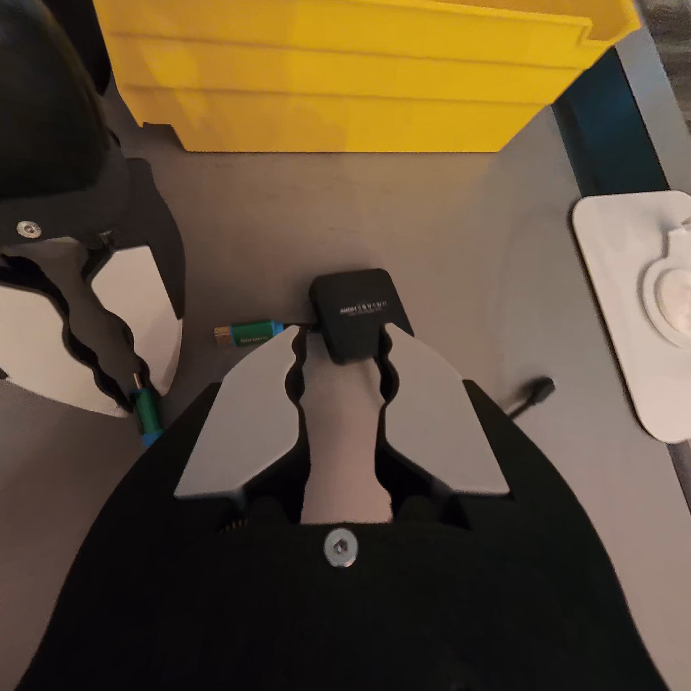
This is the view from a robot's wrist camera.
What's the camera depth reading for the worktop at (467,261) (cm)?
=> Around 24.0 centimetres.
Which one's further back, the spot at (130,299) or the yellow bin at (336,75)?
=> The yellow bin at (336,75).
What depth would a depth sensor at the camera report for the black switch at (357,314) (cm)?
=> Around 19.5 centimetres.
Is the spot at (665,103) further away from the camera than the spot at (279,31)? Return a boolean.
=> True
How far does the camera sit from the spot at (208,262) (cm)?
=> Around 20.1 centimetres.
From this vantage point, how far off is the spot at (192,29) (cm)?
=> Around 13.6 centimetres.
